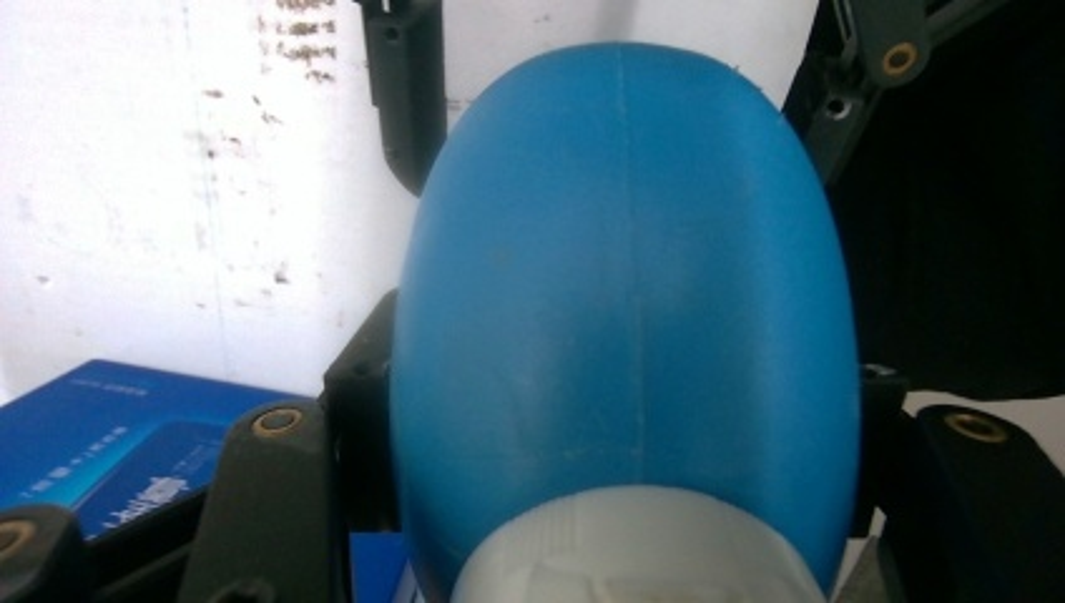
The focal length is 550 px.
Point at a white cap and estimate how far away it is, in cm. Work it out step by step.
Position in the image: (626, 543)
Opposite edges: (483, 543), (787, 543)
Size in pixels = 787 - 483 = 304 px
Actual size ~ 3.2 cm
Distance = focal length * actual size / size in pixels = 550 * 3.2 / 304 = 5.8 cm
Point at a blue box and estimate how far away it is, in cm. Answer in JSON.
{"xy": [111, 433], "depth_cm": 29.0}
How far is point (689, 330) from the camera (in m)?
0.064
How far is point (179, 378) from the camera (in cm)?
34.4
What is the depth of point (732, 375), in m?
0.063
